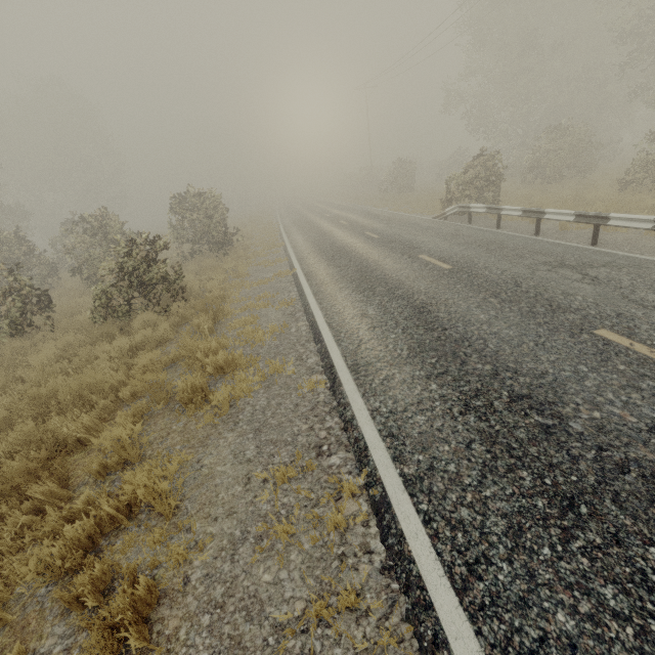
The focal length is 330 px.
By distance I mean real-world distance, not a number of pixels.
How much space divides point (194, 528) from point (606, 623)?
10.6ft

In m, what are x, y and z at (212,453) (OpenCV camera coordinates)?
(-1.46, 1.61, 4.16)

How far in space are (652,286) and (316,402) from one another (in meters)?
6.22

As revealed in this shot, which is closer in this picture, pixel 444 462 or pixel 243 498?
pixel 444 462

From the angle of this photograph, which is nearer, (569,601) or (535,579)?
(569,601)

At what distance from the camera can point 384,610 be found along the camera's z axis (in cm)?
238

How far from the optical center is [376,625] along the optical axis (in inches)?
91.1

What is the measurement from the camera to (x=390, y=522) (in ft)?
9.41

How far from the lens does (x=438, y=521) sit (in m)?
2.74

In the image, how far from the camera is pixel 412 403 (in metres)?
4.08

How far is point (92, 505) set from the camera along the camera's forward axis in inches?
143

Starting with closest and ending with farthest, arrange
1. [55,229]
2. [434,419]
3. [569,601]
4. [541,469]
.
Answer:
[569,601] → [541,469] → [434,419] → [55,229]

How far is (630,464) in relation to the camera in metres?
2.82

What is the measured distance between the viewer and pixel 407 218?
1745 centimetres

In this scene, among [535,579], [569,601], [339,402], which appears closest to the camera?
[569,601]

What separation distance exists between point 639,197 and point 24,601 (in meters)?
18.0

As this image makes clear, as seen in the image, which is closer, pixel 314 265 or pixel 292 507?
pixel 292 507

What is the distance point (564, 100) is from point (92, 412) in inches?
1367

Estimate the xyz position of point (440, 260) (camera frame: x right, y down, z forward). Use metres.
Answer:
(3.16, -1.87, 9.15)

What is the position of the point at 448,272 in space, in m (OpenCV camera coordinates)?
(2.99, -1.35, 8.09)

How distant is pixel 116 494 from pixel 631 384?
6.01 metres

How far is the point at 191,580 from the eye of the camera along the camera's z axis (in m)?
2.81

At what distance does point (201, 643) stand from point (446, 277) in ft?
24.4
